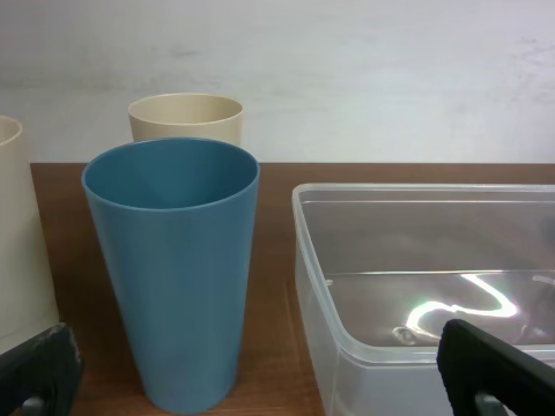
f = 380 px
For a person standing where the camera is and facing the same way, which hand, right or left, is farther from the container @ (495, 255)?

Left

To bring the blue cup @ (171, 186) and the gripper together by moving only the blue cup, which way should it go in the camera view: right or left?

Right

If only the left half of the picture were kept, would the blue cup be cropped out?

No

